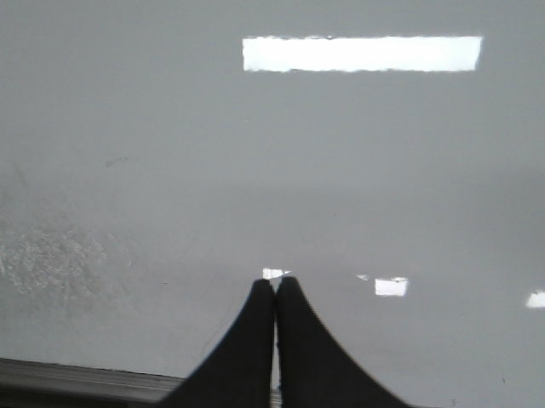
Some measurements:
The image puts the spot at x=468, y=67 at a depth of thirty-two centimetres.
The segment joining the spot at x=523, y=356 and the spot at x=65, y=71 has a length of forty-one centimetres.
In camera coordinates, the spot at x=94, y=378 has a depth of thirty-two centimetres.
